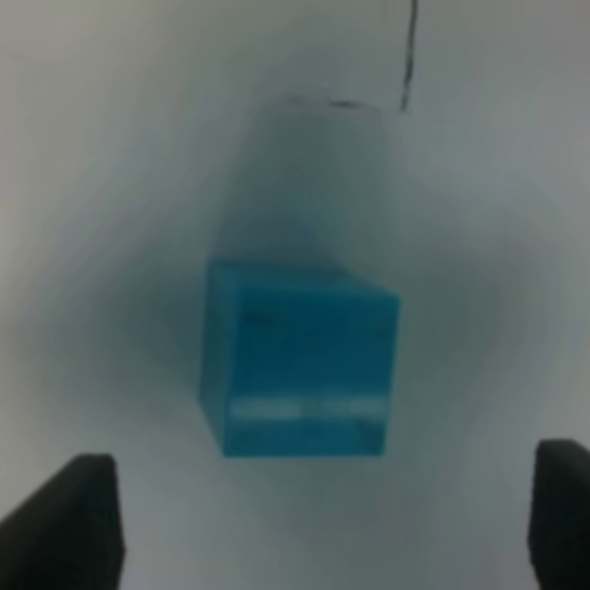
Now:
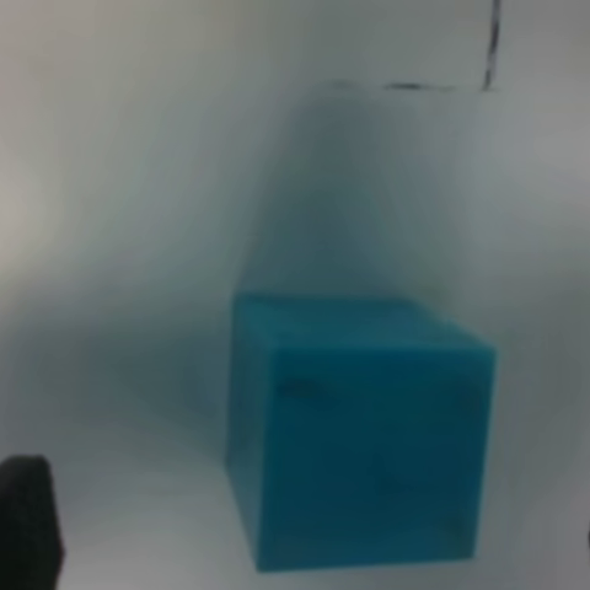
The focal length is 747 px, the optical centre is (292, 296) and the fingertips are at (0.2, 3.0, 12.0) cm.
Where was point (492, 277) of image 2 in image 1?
[408, 253]
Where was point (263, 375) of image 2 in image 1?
[234, 310]
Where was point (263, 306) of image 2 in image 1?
[232, 267]
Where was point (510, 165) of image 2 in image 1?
[423, 168]
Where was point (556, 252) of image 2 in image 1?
[459, 238]
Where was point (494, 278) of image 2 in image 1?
[410, 254]
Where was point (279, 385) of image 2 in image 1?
[243, 315]
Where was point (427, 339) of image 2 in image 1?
[352, 289]
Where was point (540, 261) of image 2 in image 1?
[446, 243]
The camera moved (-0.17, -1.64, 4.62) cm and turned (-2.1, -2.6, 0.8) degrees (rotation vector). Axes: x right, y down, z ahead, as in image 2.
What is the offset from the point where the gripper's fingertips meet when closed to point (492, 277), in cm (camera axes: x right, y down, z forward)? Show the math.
In image 1: (408, 253)
Lens distortion: small
Without the rotation = (408, 253) rotated by (2.1, 2.6, -0.8) degrees = (443, 223)
Parallax in y = 223 - 277 = -54 px
Pixels from centre = 223 - 296 = -73 px
Depth = (focal length × move down - pixels from centre × move ahead) / parallax = (747 × (-1.64) - (-73) × 4.62) / (-54) = (-1225.08 - (-337.26)) / (-54) = -887.82 / (-54) = 16.4 cm
Right of the camera = (x - centre x) × depth / focal length = (492 - 292) × 16.4 / 747 = 4.4 cm
Down from the camera = (y - centre y) × depth / focal length = (277 - 296) × 16.4 / 747 = -0.4 cm
Offset = (right, down, depth) - fingertips = (4.4, -0.4, 16.4) - (0.2, 3.0, 12.0) = (4.2, -3.4, 4.4) cm
Would closing now pinch that exact spot? no
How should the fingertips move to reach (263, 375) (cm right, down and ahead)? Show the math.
In image 1: (234, 310)
Lens distortion: small
Without the rotation = (234, 310) rotated by (2.1, 2.6, -0.8) degrees = (268, 283)
Parallax in y = 283 - 375 = -92 px
Pixels from centre = 283 - 296 = -13 px
Depth = (focal length × move down - pixels from centre × move ahead) / parallax = (747 × (-1.64) - (-13) × 4.62) / (-92) = (-1225.08 - (-60.06)) / (-92) = -1165.02 / (-92) = 12.7 cm
Right of the camera = (x - centre x) × depth / focal length = (263 - 292) × 12.7 / 747 = -0.5 cm
Down from the camera = (y - centre y) × depth / focal length = (375 - 296) × 12.7 / 747 = 1.3 cm
Offset = (right, down, depth) - fingertips = (-0.5, 1.3, 12.7) - (0.2, 3.0, 12.0) = (-0.7, -1.7, 0.7) cm
Would closing now pinch that exact spot? maybe
